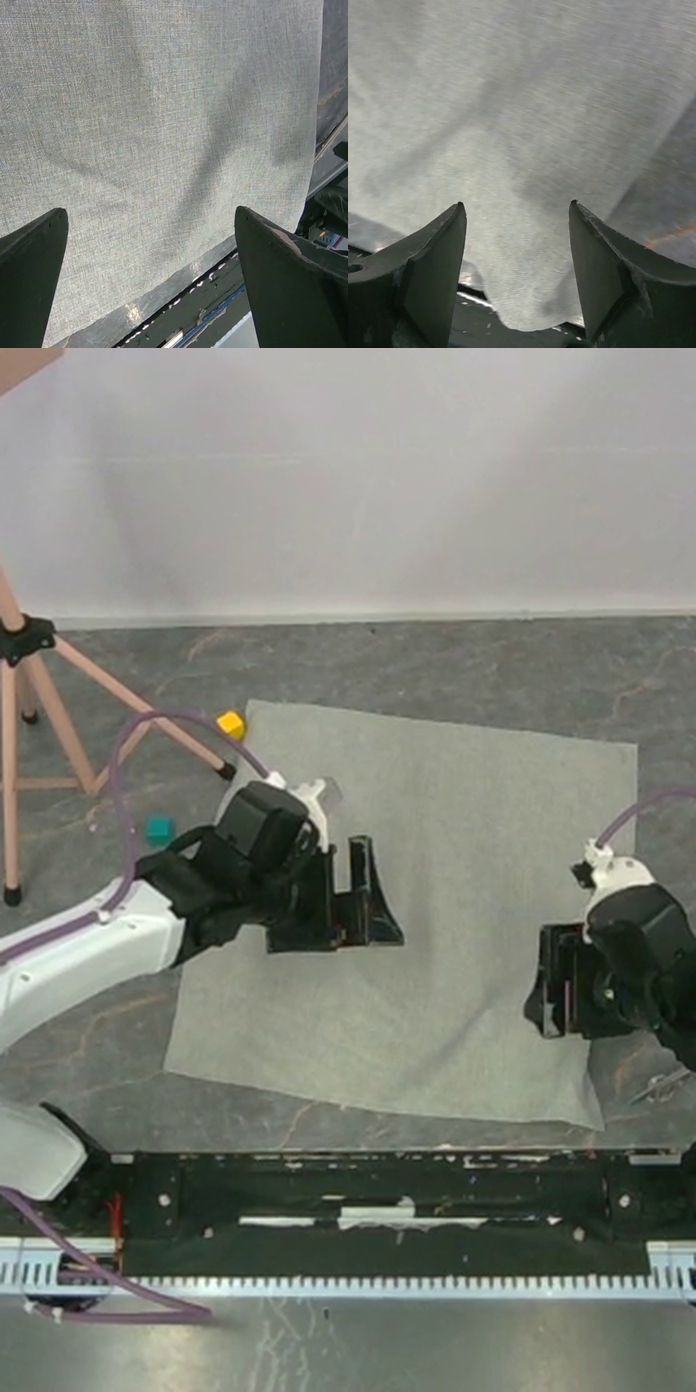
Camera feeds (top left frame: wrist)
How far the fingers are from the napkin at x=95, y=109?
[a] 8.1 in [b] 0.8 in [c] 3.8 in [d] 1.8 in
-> [c] 3.8 in
